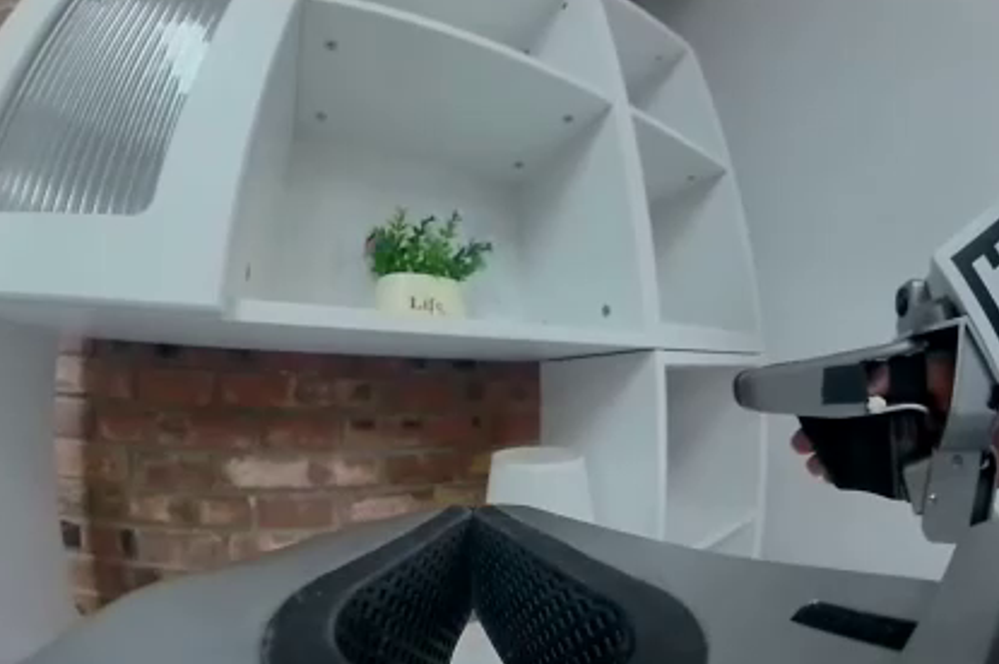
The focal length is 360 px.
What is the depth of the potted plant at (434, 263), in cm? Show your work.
Actual size ≈ 14.9 cm
Edge pixels: (370, 258), (483, 267)
Apparent size = √((483 − 370)² + (267 − 258)²) = 113 px
Depth = focal length × actual size ÷ apparent size = 360 × 14.9 ÷ 113 = 47.5 cm
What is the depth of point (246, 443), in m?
0.458
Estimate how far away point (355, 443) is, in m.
0.519
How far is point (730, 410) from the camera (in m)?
0.512
